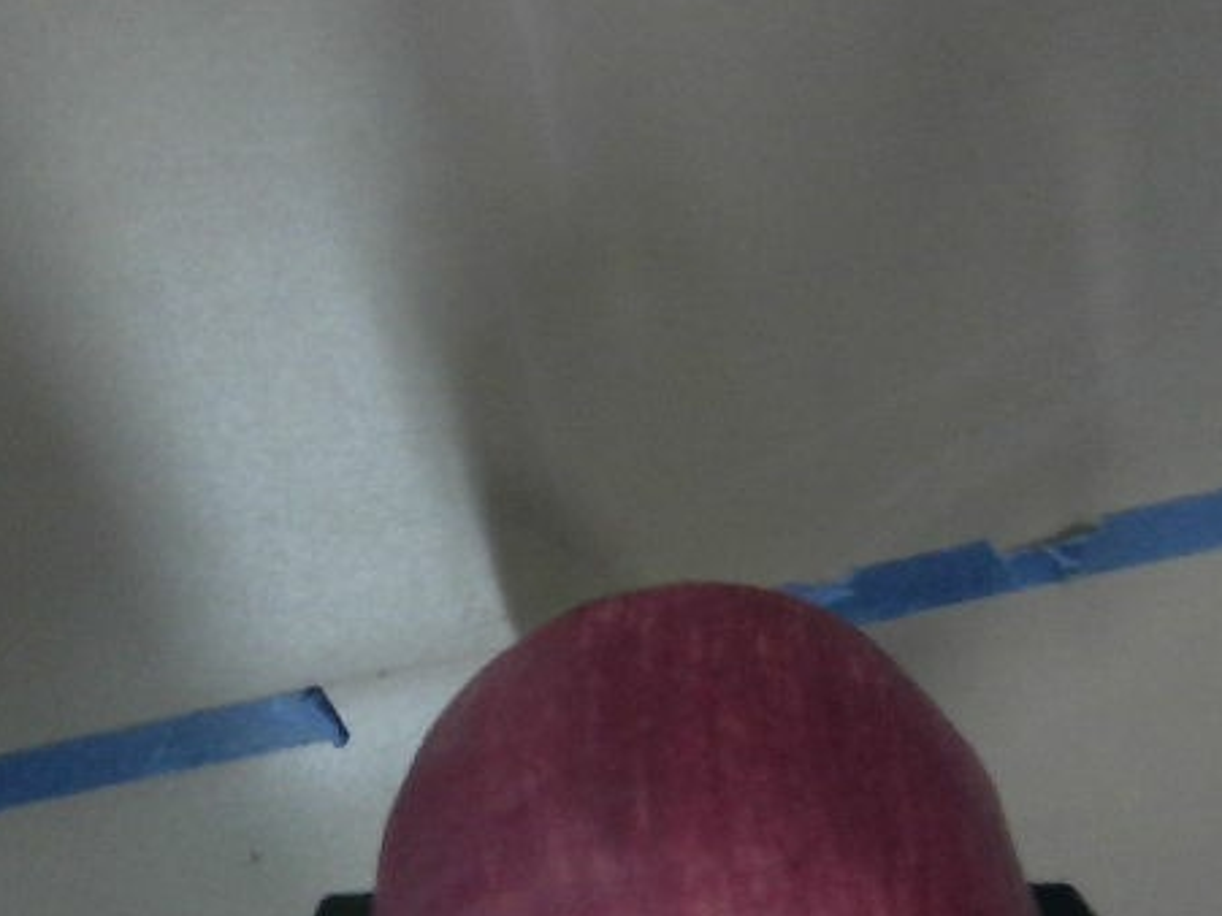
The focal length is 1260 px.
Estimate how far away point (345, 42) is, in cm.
15.1
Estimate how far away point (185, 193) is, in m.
0.159
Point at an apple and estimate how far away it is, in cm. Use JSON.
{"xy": [705, 892], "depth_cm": 11.8}
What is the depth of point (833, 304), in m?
0.167
